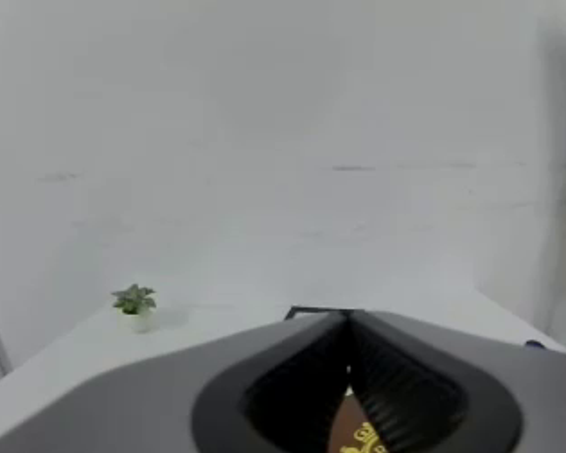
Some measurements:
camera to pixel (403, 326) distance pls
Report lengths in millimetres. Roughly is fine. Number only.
92

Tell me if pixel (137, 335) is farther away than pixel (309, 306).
No

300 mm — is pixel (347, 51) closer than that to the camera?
No

